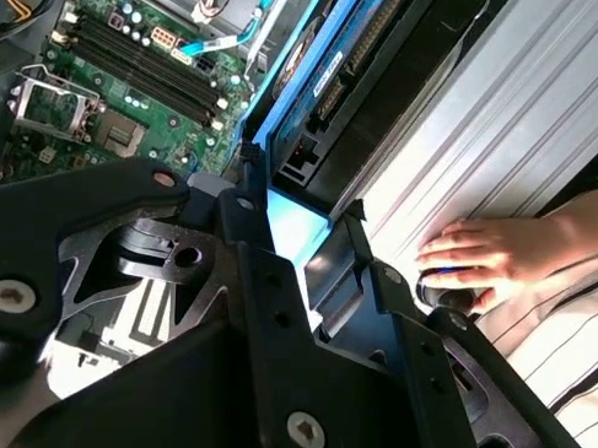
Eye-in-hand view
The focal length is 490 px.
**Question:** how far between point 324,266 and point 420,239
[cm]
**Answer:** about 42.3 centimetres

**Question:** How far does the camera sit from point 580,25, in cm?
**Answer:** about 44.4 centimetres

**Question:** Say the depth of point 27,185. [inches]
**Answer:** about 3.2 inches

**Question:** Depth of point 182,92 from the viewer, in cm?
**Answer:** about 43.3 centimetres

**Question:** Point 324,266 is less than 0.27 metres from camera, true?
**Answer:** yes

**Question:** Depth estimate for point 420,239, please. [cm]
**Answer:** about 55.0 centimetres

